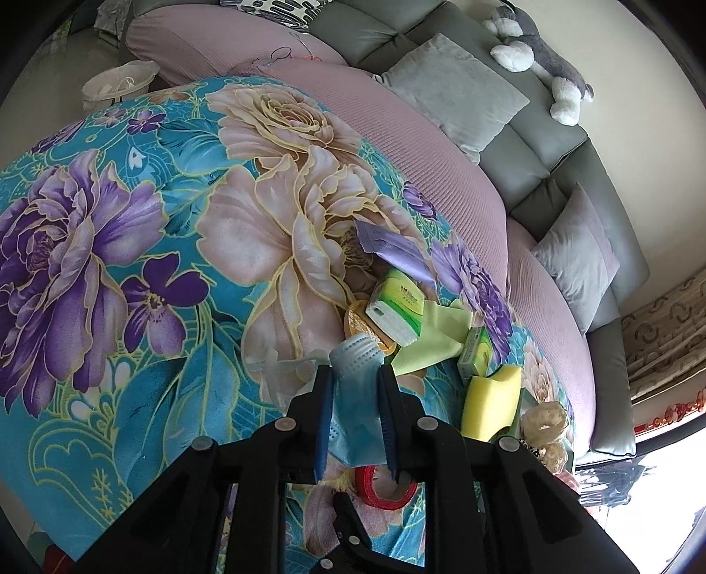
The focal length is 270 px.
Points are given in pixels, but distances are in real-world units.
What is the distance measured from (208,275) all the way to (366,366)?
0.434 ft

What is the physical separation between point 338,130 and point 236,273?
0.287m

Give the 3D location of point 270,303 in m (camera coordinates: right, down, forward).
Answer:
(-0.061, 0.000, 0.198)

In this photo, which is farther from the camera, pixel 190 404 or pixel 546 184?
pixel 546 184

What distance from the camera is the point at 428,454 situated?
68 mm

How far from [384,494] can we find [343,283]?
188 millimetres

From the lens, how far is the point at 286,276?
213 mm

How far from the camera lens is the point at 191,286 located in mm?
165

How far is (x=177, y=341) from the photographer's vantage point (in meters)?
0.148

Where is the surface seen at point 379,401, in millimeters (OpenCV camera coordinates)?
(11, 40, 106)

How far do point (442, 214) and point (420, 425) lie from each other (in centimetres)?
40.9

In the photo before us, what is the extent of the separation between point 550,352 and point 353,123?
2.097ft

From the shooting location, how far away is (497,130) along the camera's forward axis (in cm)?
63.5

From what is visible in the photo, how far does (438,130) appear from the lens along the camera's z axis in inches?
23.81

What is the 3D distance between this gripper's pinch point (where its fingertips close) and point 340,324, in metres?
0.096

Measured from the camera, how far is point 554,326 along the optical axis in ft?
1.820

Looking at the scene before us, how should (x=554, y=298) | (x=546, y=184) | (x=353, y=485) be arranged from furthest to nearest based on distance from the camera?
(x=546, y=184), (x=554, y=298), (x=353, y=485)

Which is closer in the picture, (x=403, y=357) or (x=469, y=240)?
(x=403, y=357)

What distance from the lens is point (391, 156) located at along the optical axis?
408 mm

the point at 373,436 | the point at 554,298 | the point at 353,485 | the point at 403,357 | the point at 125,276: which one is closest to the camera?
the point at 373,436

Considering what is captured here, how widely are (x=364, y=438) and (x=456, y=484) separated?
0.213ft

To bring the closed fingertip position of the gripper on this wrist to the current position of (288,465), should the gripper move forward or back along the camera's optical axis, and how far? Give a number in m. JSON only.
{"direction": "back", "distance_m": 0.067}

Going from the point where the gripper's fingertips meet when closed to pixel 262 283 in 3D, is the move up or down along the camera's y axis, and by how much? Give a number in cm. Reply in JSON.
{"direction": "up", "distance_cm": 5.1}

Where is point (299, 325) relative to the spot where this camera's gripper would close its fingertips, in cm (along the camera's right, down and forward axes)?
(-4.0, -1.8, 7.5)

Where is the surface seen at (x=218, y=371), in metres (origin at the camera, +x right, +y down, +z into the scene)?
(-0.087, 0.044, 0.158)

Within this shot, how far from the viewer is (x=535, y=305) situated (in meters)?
0.537

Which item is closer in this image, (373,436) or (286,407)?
(373,436)
